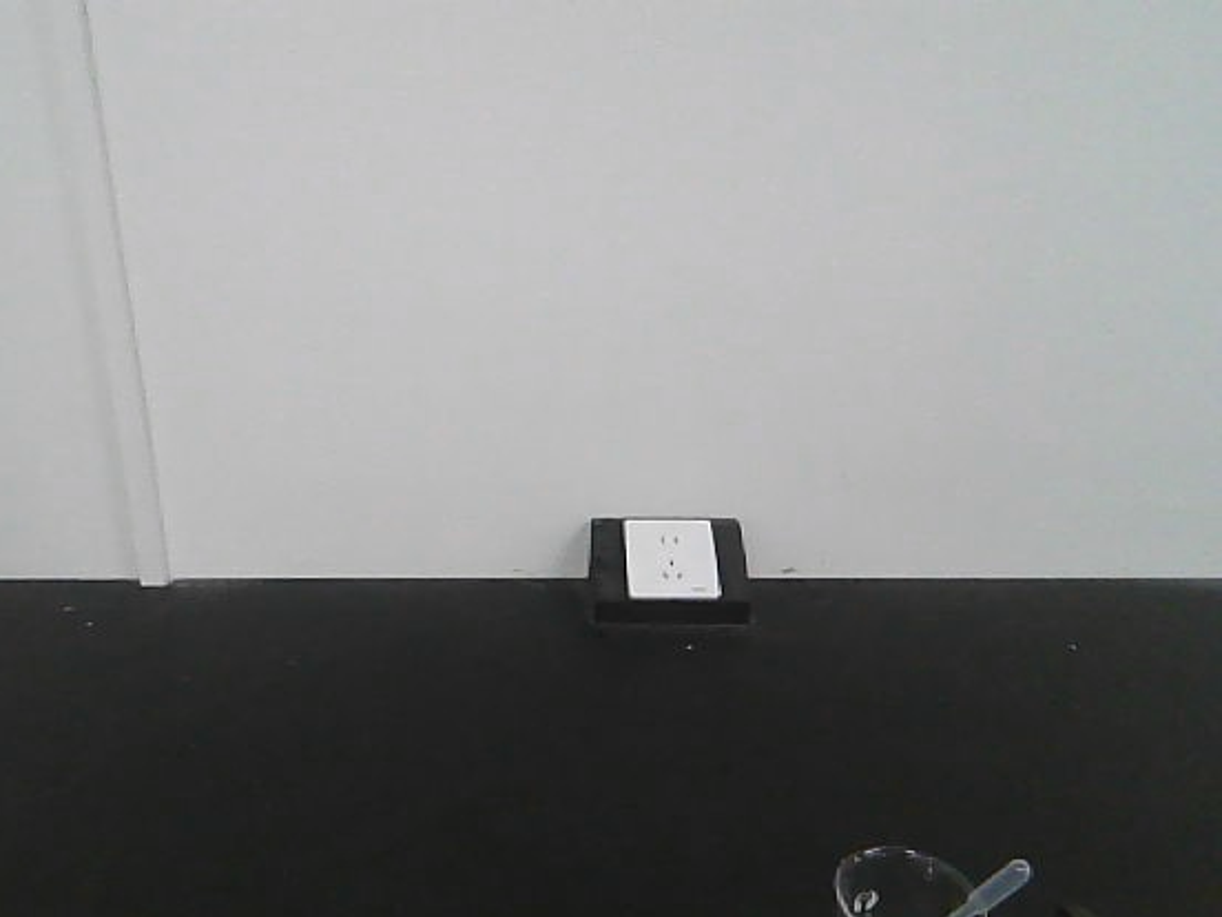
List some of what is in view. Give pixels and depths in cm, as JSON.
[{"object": "black socket mounting box", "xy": [647, 570], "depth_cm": 102.7}]
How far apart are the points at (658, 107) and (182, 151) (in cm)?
40.8
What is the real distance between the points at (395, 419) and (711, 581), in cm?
33.5
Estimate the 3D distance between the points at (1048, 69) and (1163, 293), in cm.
23.5
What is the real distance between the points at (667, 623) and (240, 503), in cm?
42.9
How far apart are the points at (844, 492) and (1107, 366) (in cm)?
26.2
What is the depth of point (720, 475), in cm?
105.3
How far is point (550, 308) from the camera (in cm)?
98.9
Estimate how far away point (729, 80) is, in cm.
91.1
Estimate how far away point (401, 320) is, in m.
0.994
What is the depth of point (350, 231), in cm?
95.9
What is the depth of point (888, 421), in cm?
104.0
